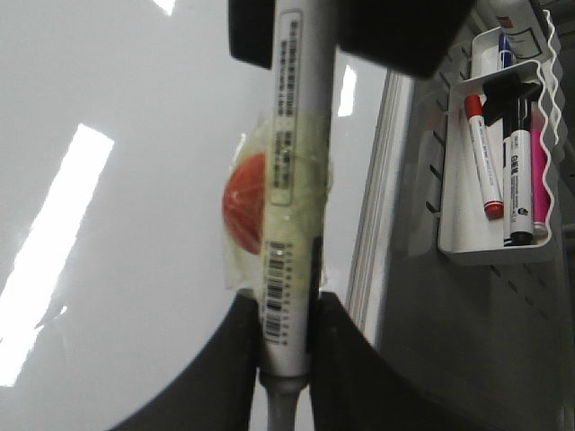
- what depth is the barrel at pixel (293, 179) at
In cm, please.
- The depth is 9.8 cm.
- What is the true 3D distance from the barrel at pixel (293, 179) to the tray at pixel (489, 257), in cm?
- Looks like 30.3 cm.
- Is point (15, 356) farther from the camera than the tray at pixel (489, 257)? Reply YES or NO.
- NO
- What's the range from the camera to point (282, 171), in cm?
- Depth: 9.9 cm.
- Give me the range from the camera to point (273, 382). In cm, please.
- I'd say 10.2 cm.
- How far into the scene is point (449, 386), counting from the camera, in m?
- 0.347 m.
